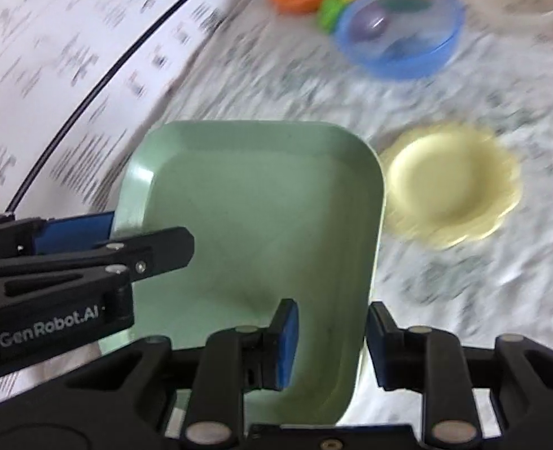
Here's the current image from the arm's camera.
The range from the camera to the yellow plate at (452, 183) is 26 cm.
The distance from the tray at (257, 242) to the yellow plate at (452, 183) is 15 cm.
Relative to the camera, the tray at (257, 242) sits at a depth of 18 cm.
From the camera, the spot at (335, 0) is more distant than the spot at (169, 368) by 28 cm.
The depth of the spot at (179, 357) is 9 cm.
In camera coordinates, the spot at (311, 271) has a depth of 17 cm.
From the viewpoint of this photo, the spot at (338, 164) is 17 cm away.
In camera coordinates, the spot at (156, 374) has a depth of 8 cm.
